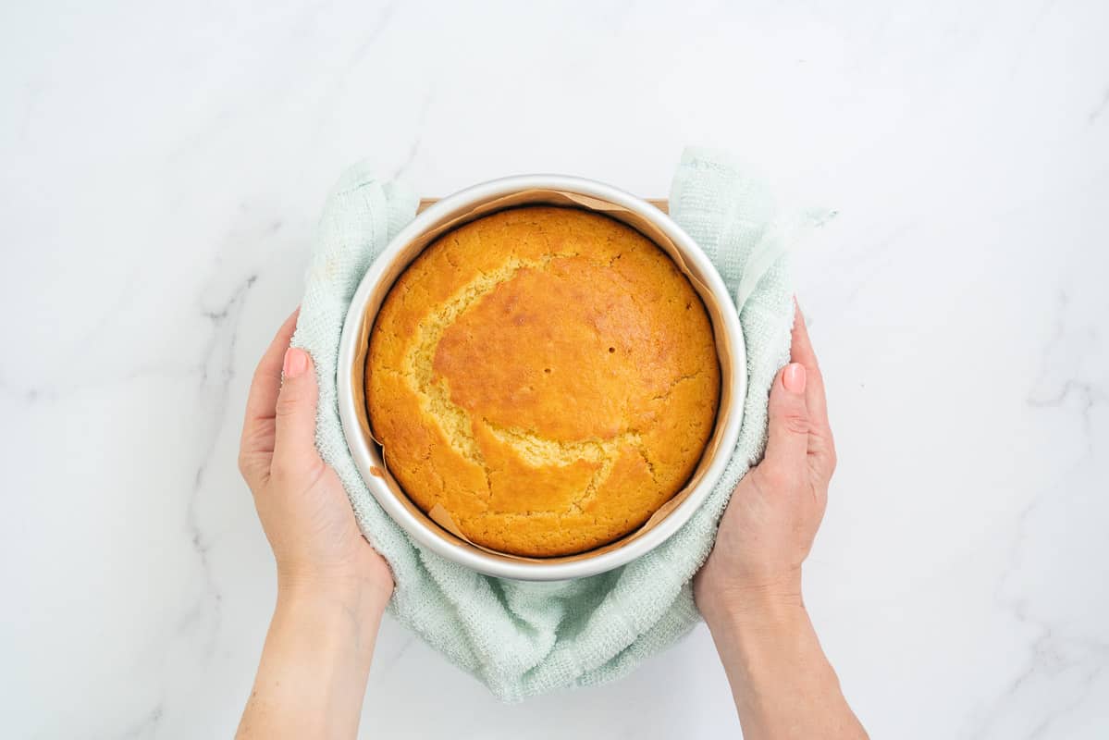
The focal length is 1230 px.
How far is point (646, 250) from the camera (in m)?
0.660
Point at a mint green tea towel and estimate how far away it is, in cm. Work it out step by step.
Pixel: (585, 607)
Edges: (492, 691), (687, 150)
Size in the image = sqrt((687 - 492)^2 + (691 - 150)^2) = 575 px
Physical size ≈ 32.1 cm
Distance = focal length * physical size / size in the image = 1230 * 32.1 / 575 = 68.7 cm
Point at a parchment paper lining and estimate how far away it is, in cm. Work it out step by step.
Pixel: (563, 200)
Edges: (361, 350), (743, 370)
Size in the image = sqrt((743 - 361)^2 + (370 - 350)^2) = 383 px
Physical size ≈ 20.4 cm
Distance = focal length * physical size / size in the image = 1230 * 20.4 / 383 = 65.5 cm
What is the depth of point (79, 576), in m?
0.773
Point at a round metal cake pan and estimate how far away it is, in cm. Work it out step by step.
Pixel: (480, 207)
Edges: (363, 477), (707, 261)
Size in the image = sqrt((707 - 363)^2 + (477 - 261)^2) = 406 px
Physical size ≈ 21.4 cm
Distance = focal length * physical size / size in the image = 1230 * 21.4 / 406 = 64.8 cm
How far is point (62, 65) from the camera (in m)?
0.793
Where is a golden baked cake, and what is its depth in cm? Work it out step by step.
Pixel: (542, 379)
Edges: (366, 366), (719, 393)
Size in the image = sqrt((719 - 366)^2 + (393 - 366)^2) = 354 px
Physical size ≈ 18.4 cm
Distance = focal length * physical size / size in the image = 1230 * 18.4 / 354 = 63.9 cm
